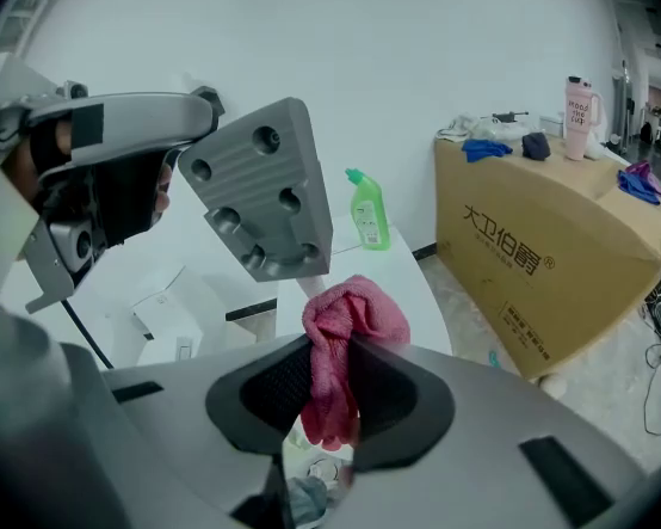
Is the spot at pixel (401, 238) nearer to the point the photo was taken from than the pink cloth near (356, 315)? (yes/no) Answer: No
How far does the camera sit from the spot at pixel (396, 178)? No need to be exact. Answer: Approximately 66 cm
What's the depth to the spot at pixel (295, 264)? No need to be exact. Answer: Approximately 11 cm
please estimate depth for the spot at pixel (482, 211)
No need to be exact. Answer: Approximately 47 cm
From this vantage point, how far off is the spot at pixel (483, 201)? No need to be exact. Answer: Approximately 45 cm
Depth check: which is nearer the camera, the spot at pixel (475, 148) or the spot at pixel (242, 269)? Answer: The spot at pixel (475, 148)
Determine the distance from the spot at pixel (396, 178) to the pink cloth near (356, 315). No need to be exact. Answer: Approximately 73 cm
